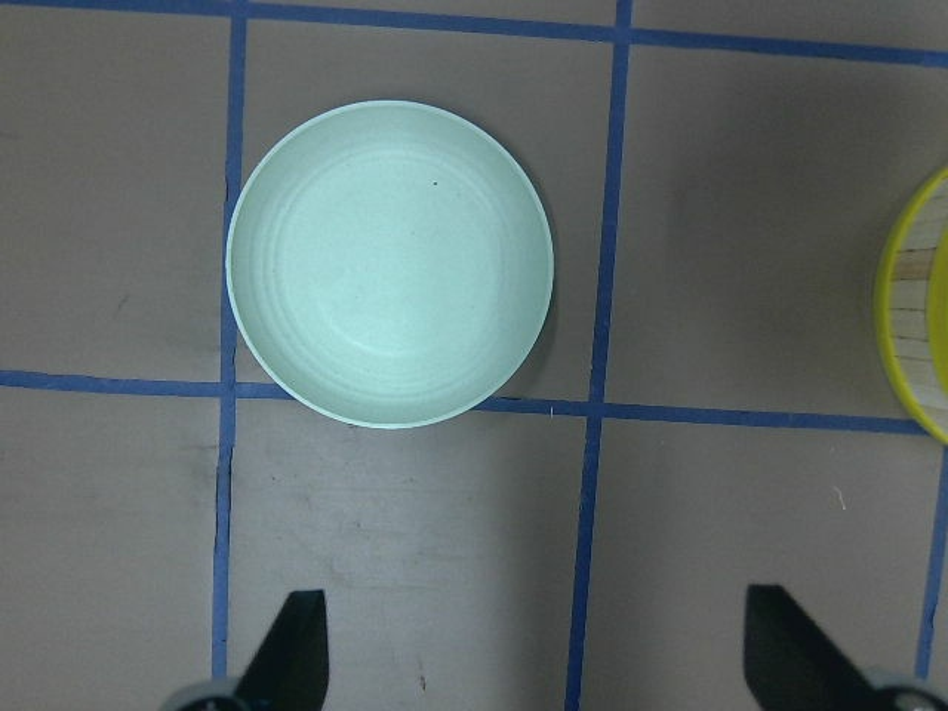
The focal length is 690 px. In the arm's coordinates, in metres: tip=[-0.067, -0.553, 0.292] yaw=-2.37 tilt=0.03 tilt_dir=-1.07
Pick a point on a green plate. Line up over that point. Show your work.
Green plate: at (390, 262)
Where the gripper would land: (493, 411)
Gap right in the image ≈ -0.066 m
Gap up in the image ≈ 0.098 m
Image right, in the arm's axes = (cos(yaw), sin(yaw)) = (cos(-2.37), sin(-2.37)) = (-0.717, -0.697)
Image up, in the arm's axes = (-sin(yaw), cos(yaw)) = (0.697, -0.717)
Move = gap right × image right + gap up × image up = -0.066 × (-0.717, -0.697) + 0.098 × (0.697, -0.717) = (0.116, -0.024) m
Goal = tip + move = (-0.067, -0.553) + (0.116, -0.024) = (0.049, -0.577) m
Length of the move = √(0.116² + (-0.024)²) = 0.118 m
Lined up to begin with (within 0.02 m)? 0.118 ≥ 0.02, so no
